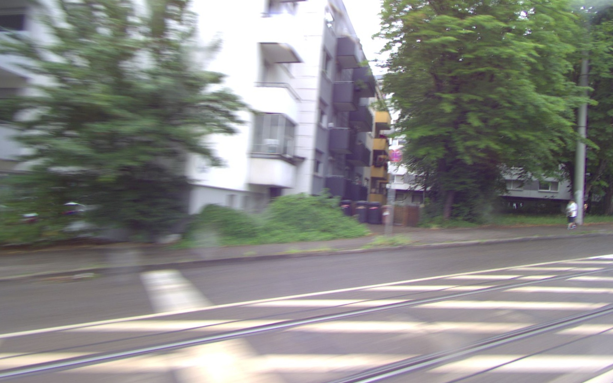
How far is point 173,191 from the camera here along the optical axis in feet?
38.3

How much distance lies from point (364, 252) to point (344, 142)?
12775 mm

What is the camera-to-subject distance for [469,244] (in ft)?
39.7

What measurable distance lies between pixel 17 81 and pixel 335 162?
17310 mm

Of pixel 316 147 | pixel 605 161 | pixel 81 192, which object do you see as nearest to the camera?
pixel 81 192

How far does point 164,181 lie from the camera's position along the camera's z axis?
10.3 meters

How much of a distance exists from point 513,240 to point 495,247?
2.56 m

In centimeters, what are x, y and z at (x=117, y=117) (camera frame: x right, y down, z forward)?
(-422, -160, 836)

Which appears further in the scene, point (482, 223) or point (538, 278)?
point (482, 223)

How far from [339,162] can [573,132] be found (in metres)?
14.4

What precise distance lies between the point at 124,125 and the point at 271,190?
1088 centimetres

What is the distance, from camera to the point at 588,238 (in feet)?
47.1

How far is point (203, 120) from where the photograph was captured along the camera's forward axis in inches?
396

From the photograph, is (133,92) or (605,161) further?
(605,161)

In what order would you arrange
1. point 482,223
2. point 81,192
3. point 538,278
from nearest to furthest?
1. point 538,278
2. point 81,192
3. point 482,223

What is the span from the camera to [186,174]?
36.1ft

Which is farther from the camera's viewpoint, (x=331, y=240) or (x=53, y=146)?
(x=331, y=240)

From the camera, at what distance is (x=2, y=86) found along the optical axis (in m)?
13.1

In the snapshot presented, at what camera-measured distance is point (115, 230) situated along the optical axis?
12.3 metres

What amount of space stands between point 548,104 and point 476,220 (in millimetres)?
6620

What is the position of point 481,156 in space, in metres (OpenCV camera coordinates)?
(7.65, -1.48, 15.99)

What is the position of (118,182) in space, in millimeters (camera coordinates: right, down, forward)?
(-4977, -226, 9920)

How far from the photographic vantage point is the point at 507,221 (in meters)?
19.0
